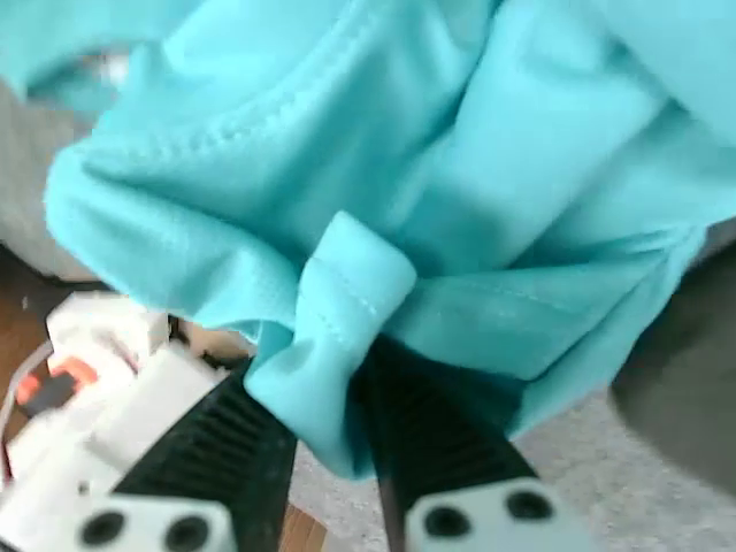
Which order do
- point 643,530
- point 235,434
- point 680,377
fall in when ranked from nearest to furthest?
point 235,434, point 680,377, point 643,530

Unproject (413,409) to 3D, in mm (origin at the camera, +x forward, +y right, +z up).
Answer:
(98, 10, -26)

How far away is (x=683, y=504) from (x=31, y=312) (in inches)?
11.70

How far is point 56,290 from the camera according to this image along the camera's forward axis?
0.237 m

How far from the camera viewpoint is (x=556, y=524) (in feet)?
0.238

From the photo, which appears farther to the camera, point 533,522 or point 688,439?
point 688,439

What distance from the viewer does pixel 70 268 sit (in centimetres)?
22.5

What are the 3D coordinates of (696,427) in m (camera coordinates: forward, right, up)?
(0.142, 0.091, -0.043)

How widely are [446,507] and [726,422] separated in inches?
4.21

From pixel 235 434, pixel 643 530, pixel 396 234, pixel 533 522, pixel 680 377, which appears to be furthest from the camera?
pixel 643 530

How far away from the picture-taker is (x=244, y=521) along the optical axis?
0.261ft

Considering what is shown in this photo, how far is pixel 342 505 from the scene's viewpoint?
29.1 cm

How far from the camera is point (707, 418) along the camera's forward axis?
140 millimetres

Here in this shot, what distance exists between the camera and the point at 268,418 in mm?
99

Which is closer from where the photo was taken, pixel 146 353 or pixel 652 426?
pixel 652 426

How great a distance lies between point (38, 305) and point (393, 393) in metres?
0.214

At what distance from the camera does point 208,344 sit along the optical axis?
23.3cm

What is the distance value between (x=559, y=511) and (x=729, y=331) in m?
0.086

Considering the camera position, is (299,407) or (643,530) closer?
(299,407)

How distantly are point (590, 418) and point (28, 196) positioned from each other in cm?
22.7

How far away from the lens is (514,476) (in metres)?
0.082

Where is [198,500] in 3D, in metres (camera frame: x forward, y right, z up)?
(0.078, -0.024, -0.035)

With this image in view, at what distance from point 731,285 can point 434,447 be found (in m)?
0.091
